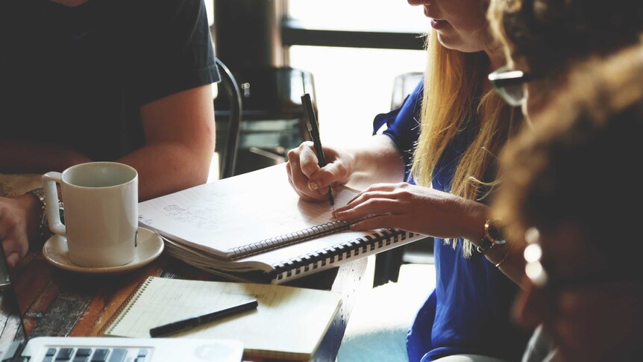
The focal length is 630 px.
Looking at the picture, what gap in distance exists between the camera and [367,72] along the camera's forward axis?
126 inches

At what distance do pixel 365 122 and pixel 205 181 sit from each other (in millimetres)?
2104

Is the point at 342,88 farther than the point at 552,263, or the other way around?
the point at 342,88

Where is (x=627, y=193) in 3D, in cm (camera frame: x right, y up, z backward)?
(18, -1, -37)

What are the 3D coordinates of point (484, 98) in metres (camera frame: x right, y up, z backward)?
(0.30, 0.15, -1.16)

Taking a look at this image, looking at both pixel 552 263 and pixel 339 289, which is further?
pixel 339 289

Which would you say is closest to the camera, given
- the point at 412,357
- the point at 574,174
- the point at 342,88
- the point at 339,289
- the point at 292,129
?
the point at 574,174

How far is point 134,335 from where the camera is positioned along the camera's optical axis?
77 cm

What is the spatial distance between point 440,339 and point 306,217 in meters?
0.37

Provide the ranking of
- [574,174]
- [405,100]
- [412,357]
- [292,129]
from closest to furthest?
[574,174] → [412,357] → [405,100] → [292,129]

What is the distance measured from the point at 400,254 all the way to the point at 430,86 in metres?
0.67

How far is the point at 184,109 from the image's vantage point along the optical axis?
1341 mm

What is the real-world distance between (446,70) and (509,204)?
918 mm

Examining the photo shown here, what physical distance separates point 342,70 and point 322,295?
96.8 inches

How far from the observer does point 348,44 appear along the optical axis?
302cm

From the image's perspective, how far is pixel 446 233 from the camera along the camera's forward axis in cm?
101

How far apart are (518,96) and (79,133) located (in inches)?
42.6

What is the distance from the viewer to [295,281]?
920mm

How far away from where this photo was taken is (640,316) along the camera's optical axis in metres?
0.43

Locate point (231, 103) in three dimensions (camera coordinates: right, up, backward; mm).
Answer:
(-265, 229, -1857)

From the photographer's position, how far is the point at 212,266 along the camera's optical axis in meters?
0.93

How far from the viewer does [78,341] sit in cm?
73

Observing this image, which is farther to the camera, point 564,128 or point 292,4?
point 292,4
